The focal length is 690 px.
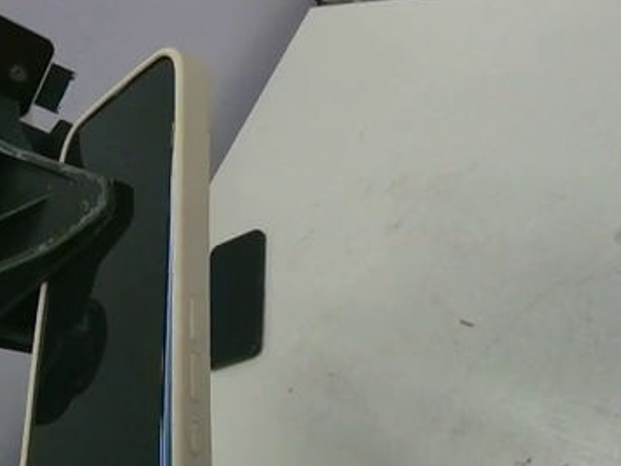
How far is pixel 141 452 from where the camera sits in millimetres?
160

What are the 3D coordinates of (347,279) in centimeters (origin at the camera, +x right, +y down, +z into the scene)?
(3.0, 3.8, 57.3)

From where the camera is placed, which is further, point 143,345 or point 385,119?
point 385,119

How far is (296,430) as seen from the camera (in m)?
0.532

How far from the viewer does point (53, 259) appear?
201mm

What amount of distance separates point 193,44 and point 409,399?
0.546 meters

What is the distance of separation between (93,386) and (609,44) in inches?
19.70

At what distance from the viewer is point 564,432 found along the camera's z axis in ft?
1.401

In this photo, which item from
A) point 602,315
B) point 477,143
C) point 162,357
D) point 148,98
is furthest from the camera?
point 477,143

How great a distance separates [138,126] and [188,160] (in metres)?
0.031

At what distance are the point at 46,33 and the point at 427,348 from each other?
0.517 meters

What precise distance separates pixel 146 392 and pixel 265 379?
1.360ft

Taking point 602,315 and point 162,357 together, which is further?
point 602,315

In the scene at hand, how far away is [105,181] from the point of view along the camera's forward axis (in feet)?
0.628

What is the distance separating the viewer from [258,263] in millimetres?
640

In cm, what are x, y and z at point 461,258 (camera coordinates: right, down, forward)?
(11.4, 1.9, 52.2)

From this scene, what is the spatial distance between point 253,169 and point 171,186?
531mm

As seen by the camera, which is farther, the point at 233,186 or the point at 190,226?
the point at 233,186

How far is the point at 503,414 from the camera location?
452 millimetres

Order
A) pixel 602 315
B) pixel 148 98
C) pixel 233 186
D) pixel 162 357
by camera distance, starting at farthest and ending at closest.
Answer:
pixel 233 186
pixel 602 315
pixel 148 98
pixel 162 357

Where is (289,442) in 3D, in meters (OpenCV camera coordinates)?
(-0.016, 0.161, 0.530)

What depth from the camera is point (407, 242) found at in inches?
21.92

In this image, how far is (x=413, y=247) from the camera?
551 mm
